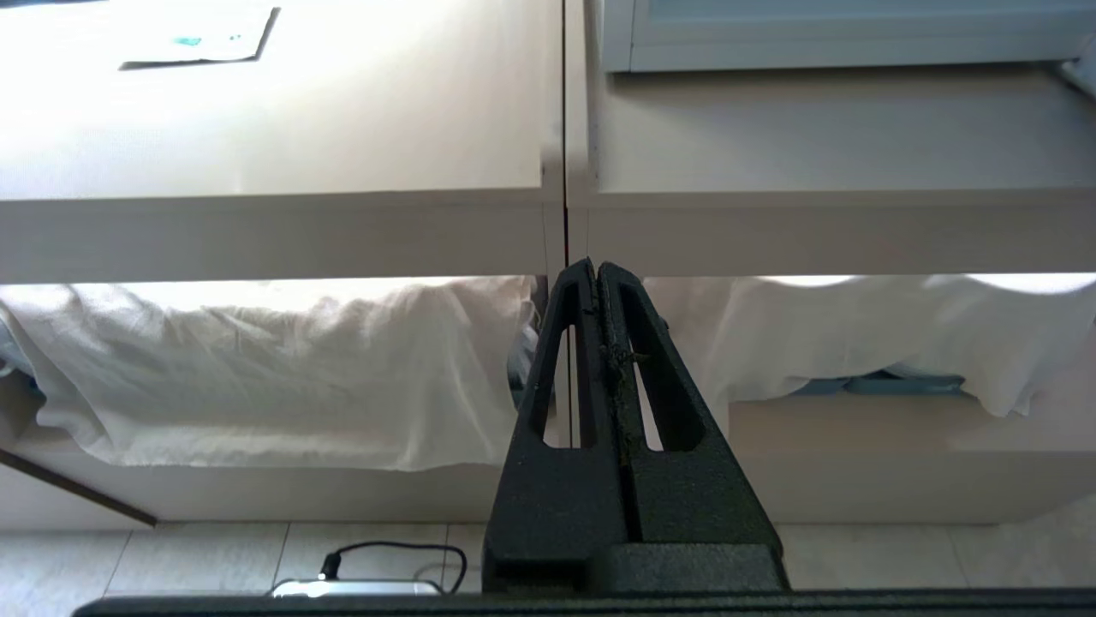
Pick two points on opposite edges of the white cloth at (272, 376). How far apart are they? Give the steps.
Real span: about 66.8 cm
Edges: (37, 381), (506, 372)
Apparent span = sqrt((506 - 37)^2 + (381 - 372)^2) = 469 px
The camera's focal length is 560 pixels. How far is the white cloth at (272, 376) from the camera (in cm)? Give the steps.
Distance from the camera = focal length * real span / apparent span = 560 * 66.8 / 469 = 79.8 cm
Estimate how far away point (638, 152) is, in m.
0.39
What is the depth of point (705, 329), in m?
0.73
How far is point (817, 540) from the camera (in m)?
1.08
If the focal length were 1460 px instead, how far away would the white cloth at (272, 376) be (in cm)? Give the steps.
Distance from the camera = focal length * real span / apparent span = 1460 * 66.8 / 469 = 207.9 cm
